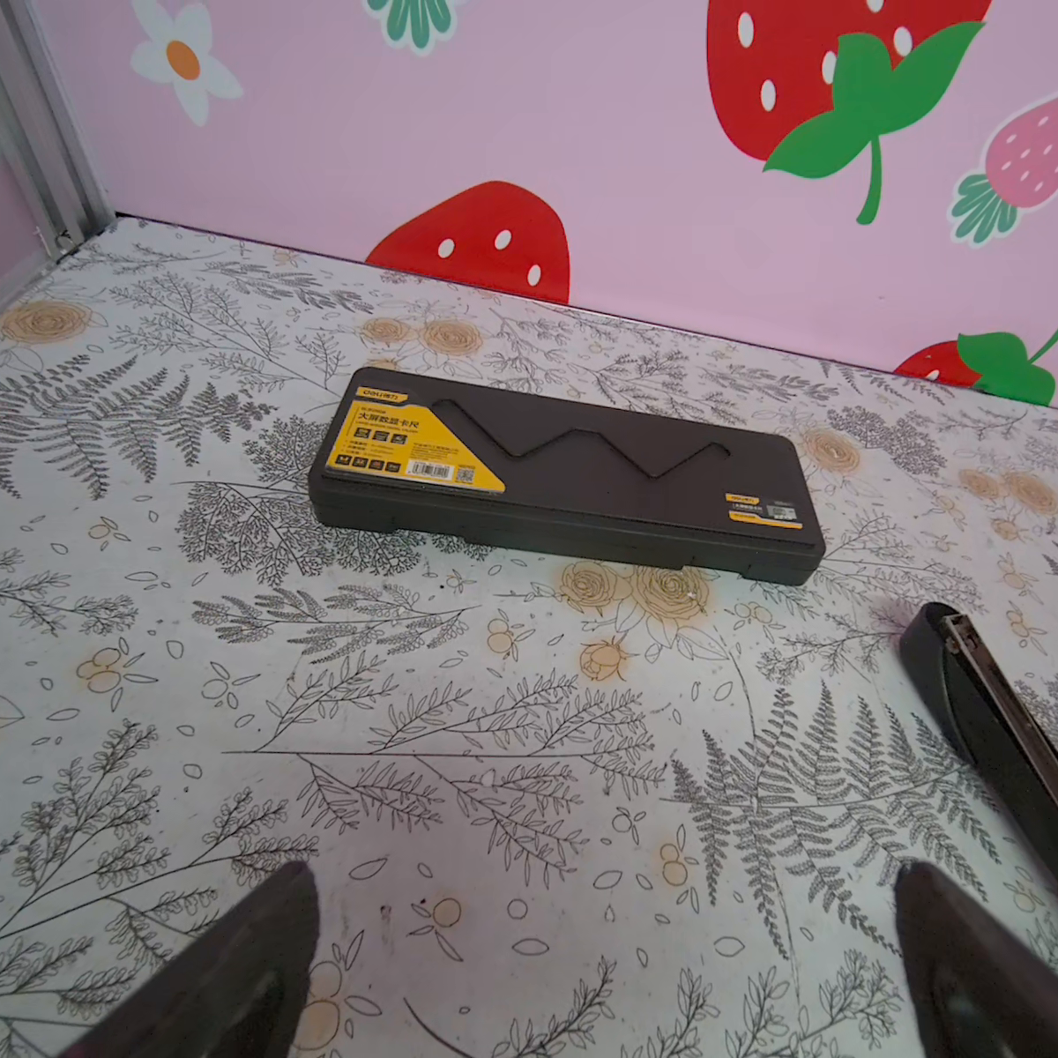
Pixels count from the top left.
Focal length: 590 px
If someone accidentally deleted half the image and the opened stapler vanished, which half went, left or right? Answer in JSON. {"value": "right"}
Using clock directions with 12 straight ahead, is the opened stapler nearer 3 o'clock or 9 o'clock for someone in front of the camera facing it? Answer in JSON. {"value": "9 o'clock"}
